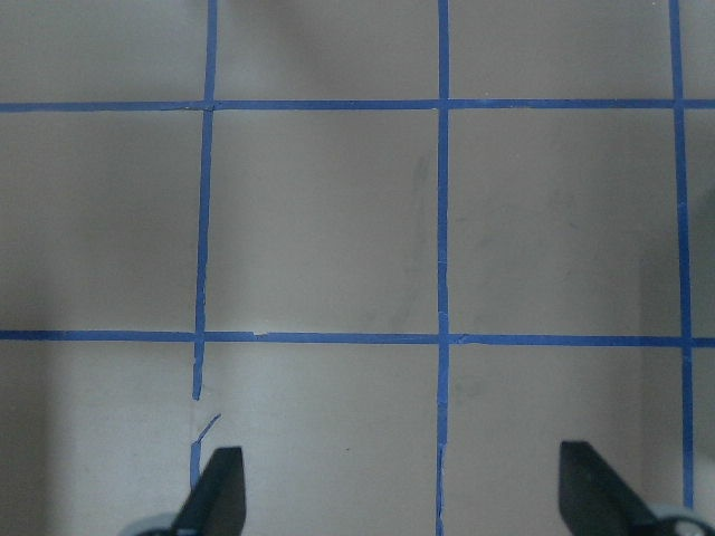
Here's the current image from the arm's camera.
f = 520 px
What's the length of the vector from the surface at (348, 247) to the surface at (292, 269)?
approximately 62 mm

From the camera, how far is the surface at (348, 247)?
approximately 527 mm

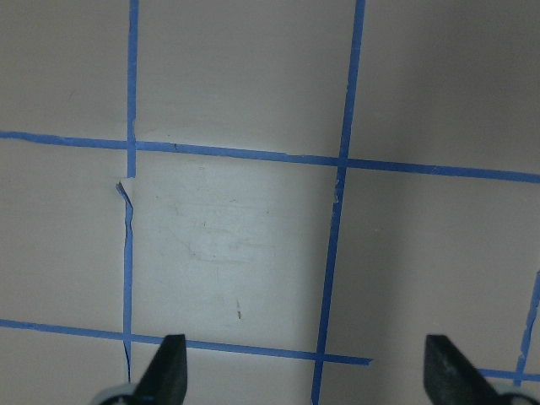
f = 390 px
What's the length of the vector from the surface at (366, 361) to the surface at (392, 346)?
approximately 37 mm

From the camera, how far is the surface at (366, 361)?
approximately 480 mm

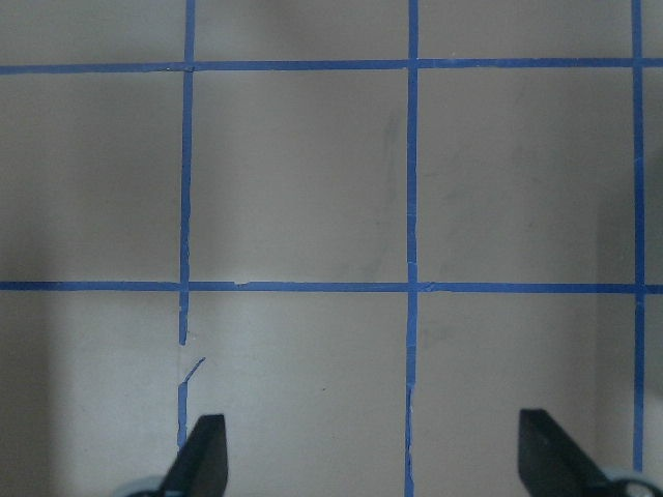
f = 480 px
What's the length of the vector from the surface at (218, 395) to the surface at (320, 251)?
approximately 192 mm

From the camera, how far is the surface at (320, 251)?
approximately 518 mm

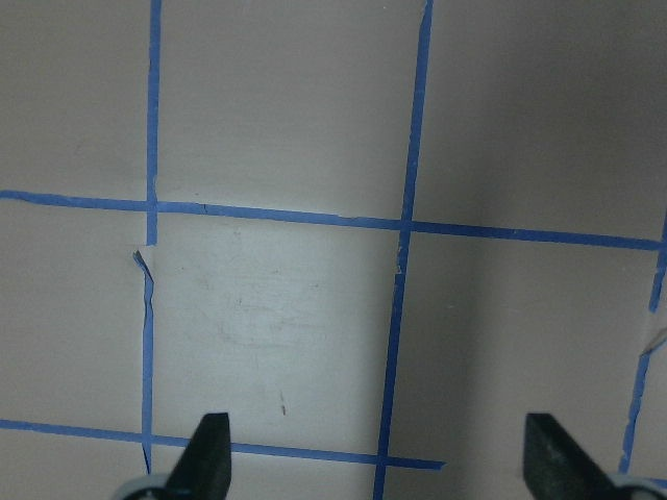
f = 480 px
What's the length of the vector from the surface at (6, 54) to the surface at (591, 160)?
approximately 546 mm

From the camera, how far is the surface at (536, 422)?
approximately 138 mm

